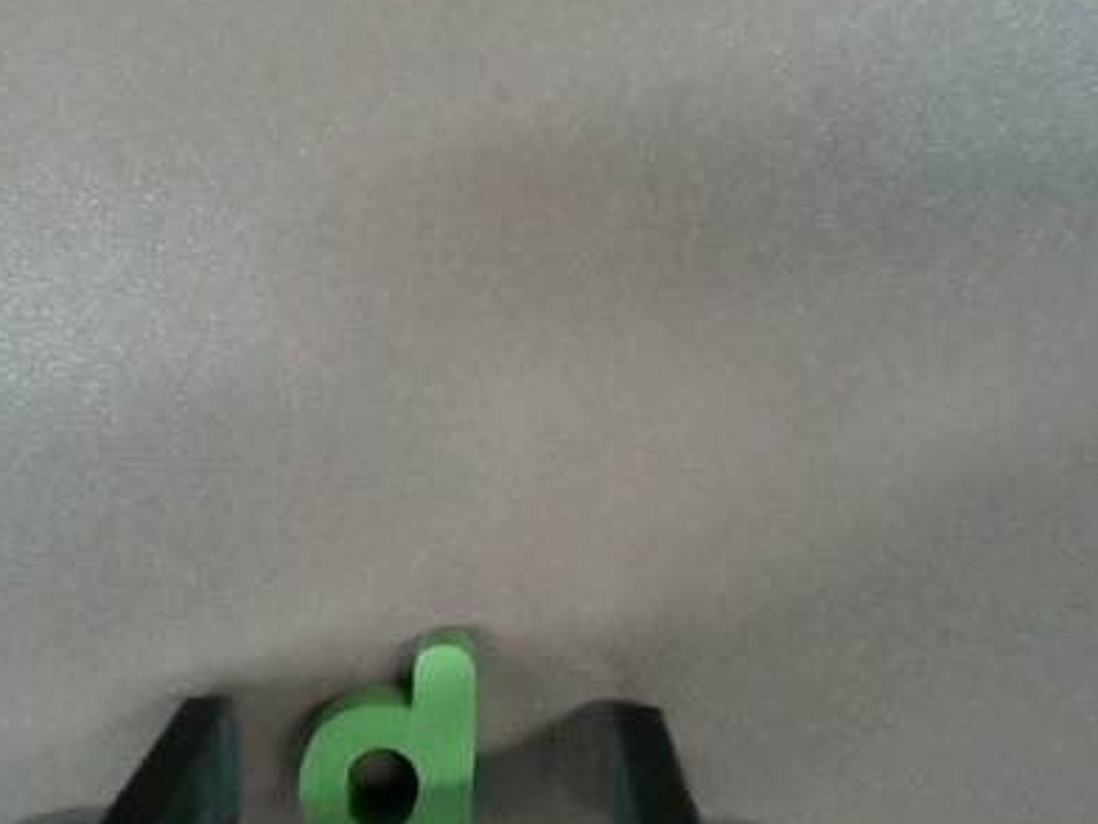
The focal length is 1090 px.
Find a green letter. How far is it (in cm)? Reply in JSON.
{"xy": [407, 819], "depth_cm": 14.9}
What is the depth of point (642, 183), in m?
0.15
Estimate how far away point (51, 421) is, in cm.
15.2
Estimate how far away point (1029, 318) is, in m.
0.15
